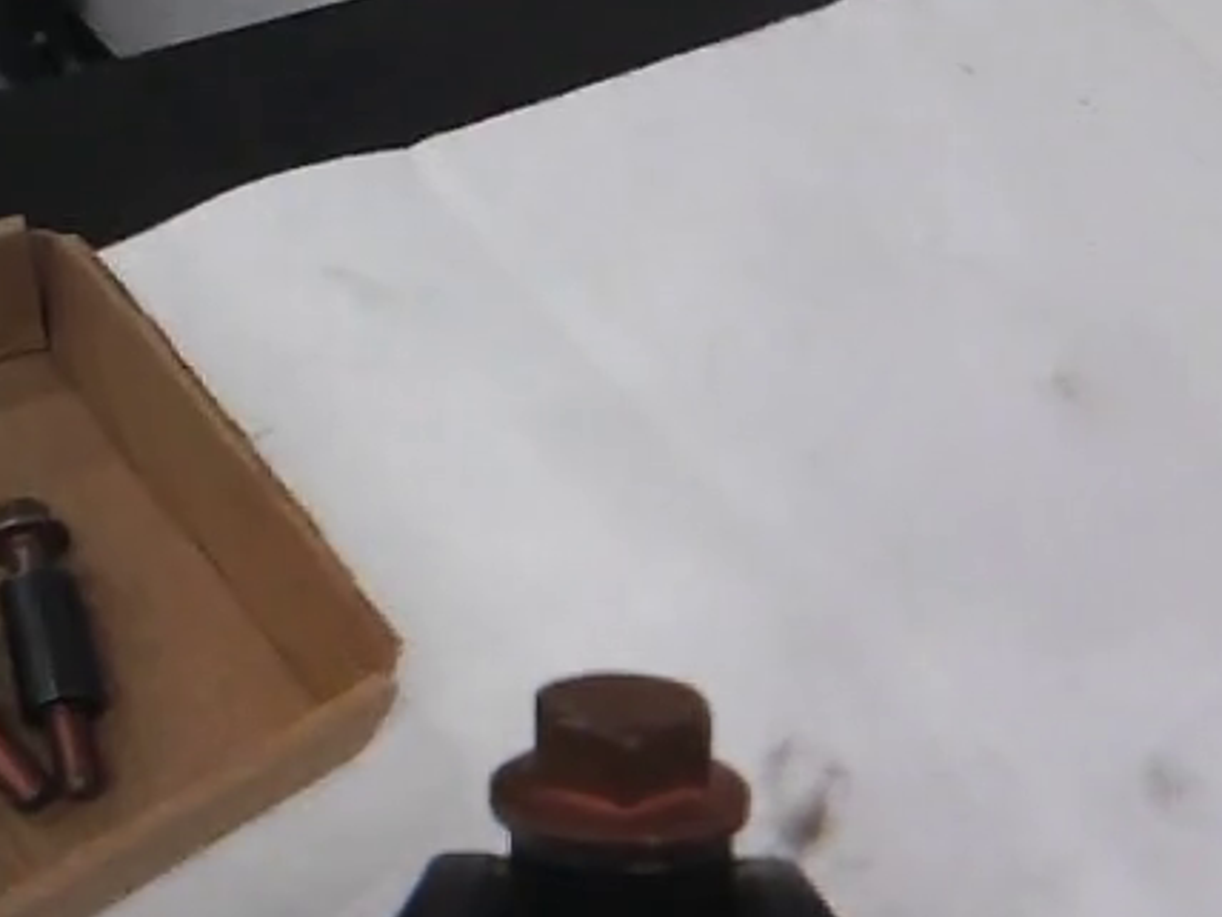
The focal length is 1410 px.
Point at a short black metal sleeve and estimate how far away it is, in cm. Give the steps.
Location: (52, 647)
Endpoints: (37, 570), (64, 704)
Apparent size = sqrt((64 - 37)**2 + (704 - 570)**2) = 137 px
Real size ~ 3.2 cm
Depth = focal length * real size / apparent size = 1410 * 3.2 / 137 = 32.9 cm
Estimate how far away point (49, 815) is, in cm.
31.0
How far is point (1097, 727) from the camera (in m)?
0.406
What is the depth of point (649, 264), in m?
0.461
